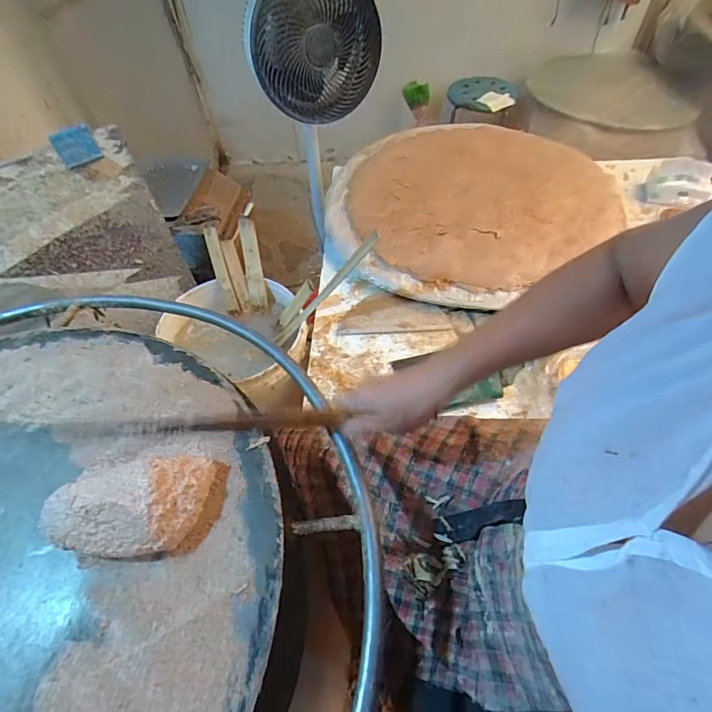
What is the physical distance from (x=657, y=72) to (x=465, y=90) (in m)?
0.710

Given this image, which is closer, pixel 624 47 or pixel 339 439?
pixel 339 439

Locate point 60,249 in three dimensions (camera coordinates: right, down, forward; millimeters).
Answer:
(-569, -205, 815)

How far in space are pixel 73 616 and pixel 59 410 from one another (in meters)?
0.236

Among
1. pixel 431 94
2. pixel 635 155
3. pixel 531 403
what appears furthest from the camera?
pixel 431 94

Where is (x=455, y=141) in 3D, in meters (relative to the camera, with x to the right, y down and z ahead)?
(0.254, -0.550, 1.083)

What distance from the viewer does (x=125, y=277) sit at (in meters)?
0.919

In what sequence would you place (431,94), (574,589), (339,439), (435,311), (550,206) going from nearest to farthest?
(574,589)
(339,439)
(435,311)
(550,206)
(431,94)

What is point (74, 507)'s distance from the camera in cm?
39.1

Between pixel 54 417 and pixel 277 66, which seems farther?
pixel 277 66

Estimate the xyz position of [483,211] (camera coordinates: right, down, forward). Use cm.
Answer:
(28.8, -32.6, 95.6)

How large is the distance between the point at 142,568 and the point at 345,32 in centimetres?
103.3

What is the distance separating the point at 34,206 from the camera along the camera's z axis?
29.75 inches

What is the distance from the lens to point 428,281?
0.842m

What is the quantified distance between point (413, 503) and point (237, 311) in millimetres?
571

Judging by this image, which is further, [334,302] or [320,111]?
[320,111]

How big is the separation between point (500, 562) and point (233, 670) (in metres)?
0.259

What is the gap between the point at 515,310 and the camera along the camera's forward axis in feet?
1.379

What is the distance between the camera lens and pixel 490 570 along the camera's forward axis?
1.386ft

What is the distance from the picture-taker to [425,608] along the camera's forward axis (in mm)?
491

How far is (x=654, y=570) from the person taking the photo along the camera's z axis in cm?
22.1

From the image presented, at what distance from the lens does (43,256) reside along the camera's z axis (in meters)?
0.802

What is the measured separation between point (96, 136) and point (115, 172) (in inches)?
2.56
